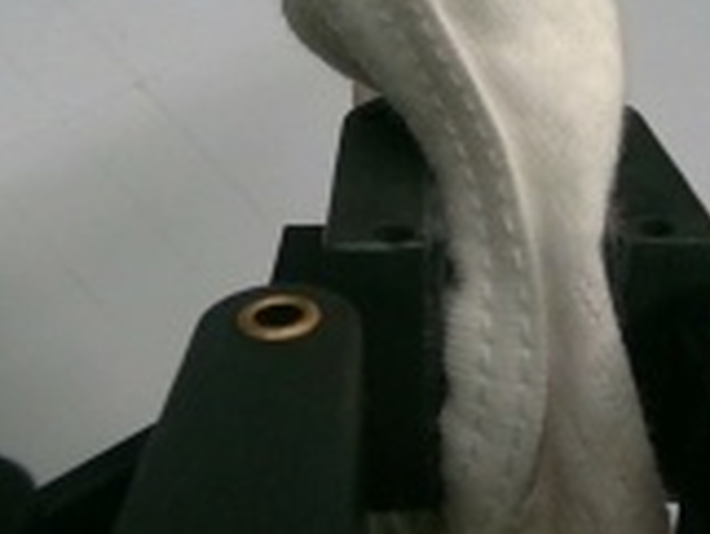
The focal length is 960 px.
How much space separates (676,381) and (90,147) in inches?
10.50

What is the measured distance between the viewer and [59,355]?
0.938 ft

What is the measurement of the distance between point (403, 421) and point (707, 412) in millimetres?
26

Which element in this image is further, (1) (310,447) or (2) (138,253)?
(2) (138,253)

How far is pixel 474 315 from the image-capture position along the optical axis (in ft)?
0.295

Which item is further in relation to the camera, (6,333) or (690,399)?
(6,333)

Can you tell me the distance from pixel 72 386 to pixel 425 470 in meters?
0.216

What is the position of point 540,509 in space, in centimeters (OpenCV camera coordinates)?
(1.7, 2.2, 8.7)

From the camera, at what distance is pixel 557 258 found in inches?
3.48

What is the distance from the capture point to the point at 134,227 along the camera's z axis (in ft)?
1.020

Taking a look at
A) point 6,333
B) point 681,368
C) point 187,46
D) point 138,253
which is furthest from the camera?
point 187,46

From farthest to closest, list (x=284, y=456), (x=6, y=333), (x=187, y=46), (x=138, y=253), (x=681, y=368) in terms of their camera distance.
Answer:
(x=187, y=46)
(x=138, y=253)
(x=6, y=333)
(x=681, y=368)
(x=284, y=456)

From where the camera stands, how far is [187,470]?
0.063 metres

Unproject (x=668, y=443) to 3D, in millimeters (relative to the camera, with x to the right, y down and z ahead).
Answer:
(29, 16, 87)

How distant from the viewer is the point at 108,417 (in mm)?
280

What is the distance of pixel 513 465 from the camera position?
0.086 meters

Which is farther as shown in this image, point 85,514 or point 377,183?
point 377,183

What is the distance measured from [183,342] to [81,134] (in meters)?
0.081

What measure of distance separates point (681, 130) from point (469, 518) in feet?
1.118

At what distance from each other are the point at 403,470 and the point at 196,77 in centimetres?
28.0

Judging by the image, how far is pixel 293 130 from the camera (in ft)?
1.128

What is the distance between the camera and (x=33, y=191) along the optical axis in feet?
1.012

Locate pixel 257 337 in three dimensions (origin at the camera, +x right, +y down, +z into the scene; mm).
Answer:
(-7, 6, 77)
